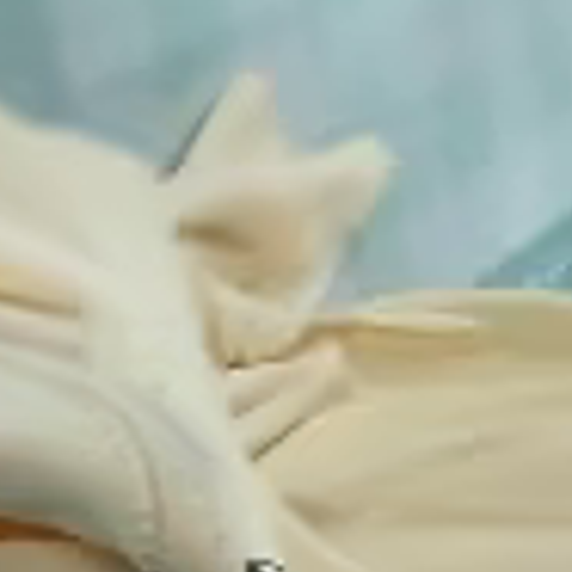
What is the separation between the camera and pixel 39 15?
38.3 cm

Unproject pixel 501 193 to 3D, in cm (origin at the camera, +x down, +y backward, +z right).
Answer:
(-3.6, -58.6, 8.4)

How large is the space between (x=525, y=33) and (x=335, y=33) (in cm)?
13.6

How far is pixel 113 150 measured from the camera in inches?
16.12

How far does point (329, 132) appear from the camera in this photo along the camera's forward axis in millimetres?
488

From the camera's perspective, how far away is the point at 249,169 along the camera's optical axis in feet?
1.48

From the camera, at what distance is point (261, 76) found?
0.46 meters

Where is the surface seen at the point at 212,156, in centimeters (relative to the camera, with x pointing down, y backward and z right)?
(-3.8, -43.8, -2.2)

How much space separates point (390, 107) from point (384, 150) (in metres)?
0.01

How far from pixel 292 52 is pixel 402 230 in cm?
8.8

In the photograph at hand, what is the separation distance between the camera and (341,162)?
0.49 metres

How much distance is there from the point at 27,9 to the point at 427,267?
0.687 ft

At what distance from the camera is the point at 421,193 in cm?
53.9

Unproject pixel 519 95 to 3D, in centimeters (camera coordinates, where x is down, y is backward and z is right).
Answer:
(-7.5, -59.6, 9.2)

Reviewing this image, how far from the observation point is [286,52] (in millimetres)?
469

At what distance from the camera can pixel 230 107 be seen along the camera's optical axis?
1.468ft
